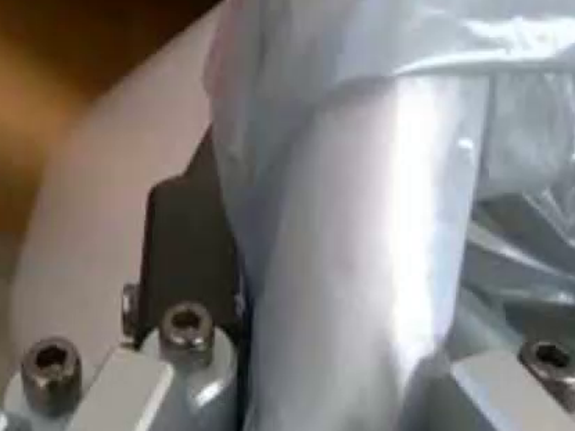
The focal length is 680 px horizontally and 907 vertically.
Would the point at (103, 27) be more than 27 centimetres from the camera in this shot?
yes
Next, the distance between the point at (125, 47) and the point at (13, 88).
10.5 centimetres
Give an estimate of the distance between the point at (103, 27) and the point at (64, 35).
3.6 centimetres
